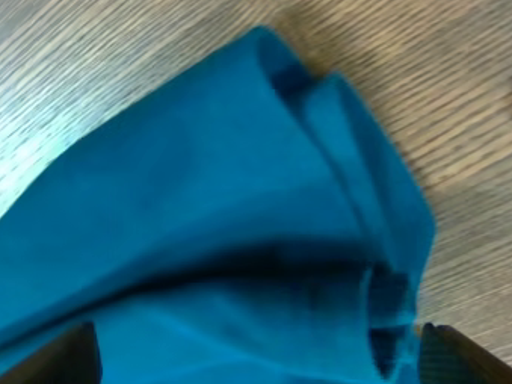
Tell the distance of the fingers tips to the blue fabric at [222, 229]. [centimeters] 10.0
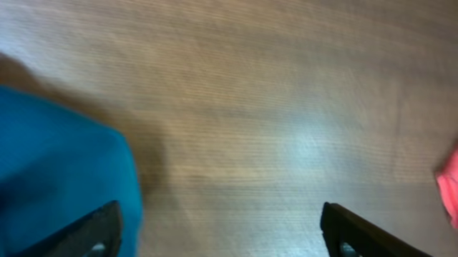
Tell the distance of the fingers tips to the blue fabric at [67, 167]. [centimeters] 11.0
